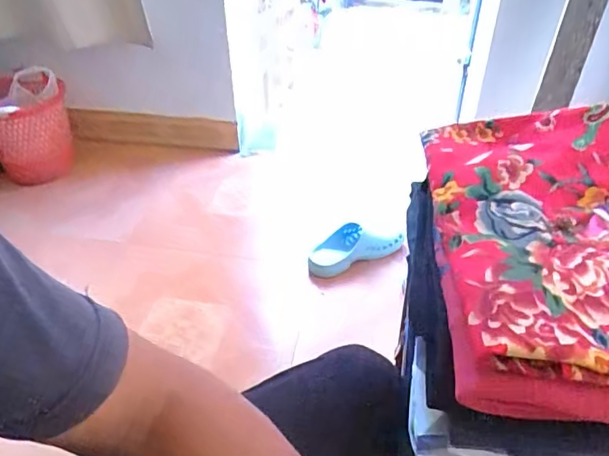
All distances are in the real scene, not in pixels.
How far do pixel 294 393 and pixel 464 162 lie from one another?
287 mm

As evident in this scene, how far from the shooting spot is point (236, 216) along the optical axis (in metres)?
1.406

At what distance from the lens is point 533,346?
32.8 centimetres

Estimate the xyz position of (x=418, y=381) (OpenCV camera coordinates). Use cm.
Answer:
(9.9, 13.2, 44.3)

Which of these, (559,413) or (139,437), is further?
(559,413)

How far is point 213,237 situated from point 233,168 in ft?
1.120

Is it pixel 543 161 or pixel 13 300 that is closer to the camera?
pixel 13 300

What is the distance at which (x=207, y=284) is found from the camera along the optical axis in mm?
1236

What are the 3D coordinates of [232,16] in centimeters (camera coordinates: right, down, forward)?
(-29.8, -87.1, 211.2)

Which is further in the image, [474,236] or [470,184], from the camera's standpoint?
[470,184]

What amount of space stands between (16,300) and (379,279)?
3.425ft

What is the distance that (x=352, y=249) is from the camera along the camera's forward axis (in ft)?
4.171

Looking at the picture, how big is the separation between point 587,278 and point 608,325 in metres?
0.044

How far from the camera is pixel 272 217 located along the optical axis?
4.580 feet

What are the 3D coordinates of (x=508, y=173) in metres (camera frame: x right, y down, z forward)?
(0.198, -0.053, 0.495)

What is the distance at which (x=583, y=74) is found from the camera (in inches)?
49.22

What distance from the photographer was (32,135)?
5.145ft

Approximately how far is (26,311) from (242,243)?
108.1 cm

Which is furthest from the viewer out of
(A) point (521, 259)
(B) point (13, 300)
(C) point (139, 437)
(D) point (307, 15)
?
(D) point (307, 15)

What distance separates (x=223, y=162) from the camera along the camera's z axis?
1.646 meters

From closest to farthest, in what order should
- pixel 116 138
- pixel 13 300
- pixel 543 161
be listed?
pixel 13 300
pixel 543 161
pixel 116 138

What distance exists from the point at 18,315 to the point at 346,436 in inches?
13.72

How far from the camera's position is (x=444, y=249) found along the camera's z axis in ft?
1.414
